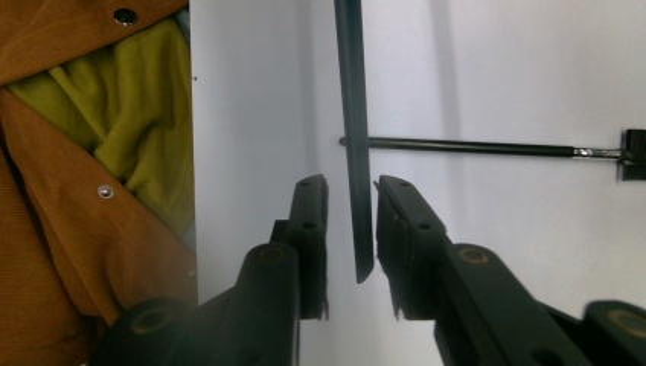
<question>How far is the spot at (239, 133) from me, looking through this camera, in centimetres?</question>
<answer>17.9 cm</answer>
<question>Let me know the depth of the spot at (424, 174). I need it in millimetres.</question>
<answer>170 mm</answer>
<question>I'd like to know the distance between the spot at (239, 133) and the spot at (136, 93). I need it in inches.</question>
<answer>3.9 in</answer>
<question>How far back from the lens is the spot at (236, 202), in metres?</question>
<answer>0.181 m</answer>
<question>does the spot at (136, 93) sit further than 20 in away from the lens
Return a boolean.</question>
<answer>false</answer>
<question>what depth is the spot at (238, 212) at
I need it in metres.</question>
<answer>0.181 m</answer>
